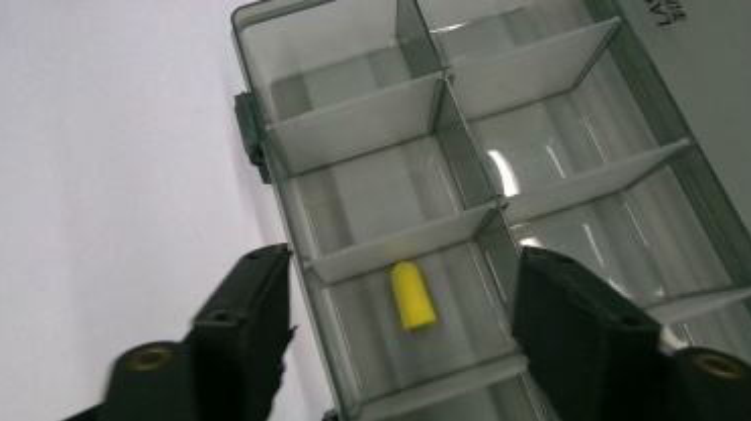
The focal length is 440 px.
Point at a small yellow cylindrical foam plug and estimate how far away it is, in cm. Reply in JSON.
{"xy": [418, 316], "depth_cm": 15.6}
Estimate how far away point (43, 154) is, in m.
0.196
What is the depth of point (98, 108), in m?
0.200
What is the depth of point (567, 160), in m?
0.179
